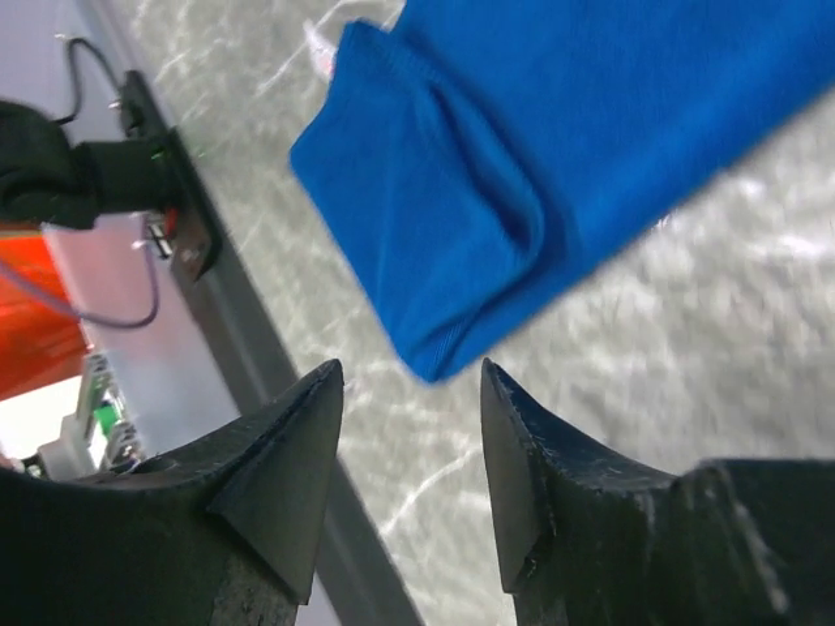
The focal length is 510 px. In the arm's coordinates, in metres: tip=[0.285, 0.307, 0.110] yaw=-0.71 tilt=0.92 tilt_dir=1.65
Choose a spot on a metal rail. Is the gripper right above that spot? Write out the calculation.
Metal rail: pixel (222, 300)
Spot straight below the gripper: (577, 306)
Error right in the picture ~ -0.330 m
Error up in the picture ~ -0.056 m
Picture right, in the arm's axes = (cos(yaw), sin(yaw)) = (cos(-0.71), sin(-0.71)) = (0.758, -0.652)
Picture up, in the arm's axes = (-sin(yaw), cos(yaw)) = (0.652, 0.758)
Move = error right * picture right + error up * picture up = -0.330 * (0.758, -0.652) + (-0.056) * (0.652, 0.758) = (-0.287, 0.173) m
Goal = tip + move = (0.285, 0.307) + (-0.287, 0.173) = (-0.002, 0.480) m
Length of the move = sqrt((-0.287)**2 + 0.173**2) = 0.335 m
Lined up (within 0.02 m)? 0.335 >= 0.02, so no
